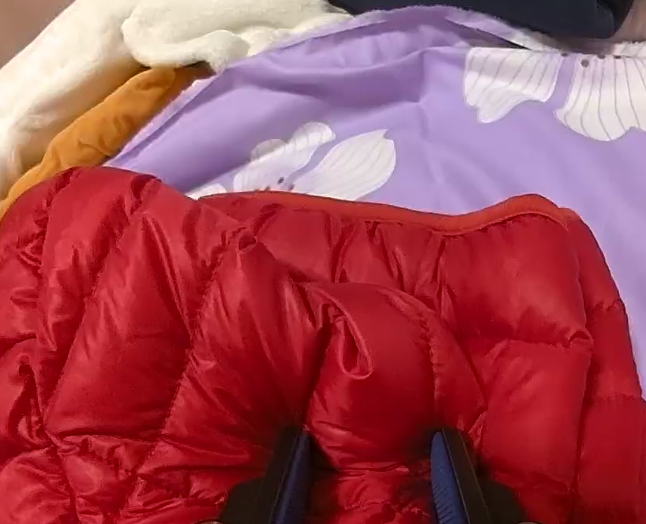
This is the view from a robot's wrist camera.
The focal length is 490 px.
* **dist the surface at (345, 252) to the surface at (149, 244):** 5.6 centimetres
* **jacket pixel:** (240, 364)
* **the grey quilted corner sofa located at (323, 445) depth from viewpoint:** not in the image
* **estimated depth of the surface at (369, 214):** 14.9 centimetres
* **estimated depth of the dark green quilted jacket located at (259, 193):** not visible
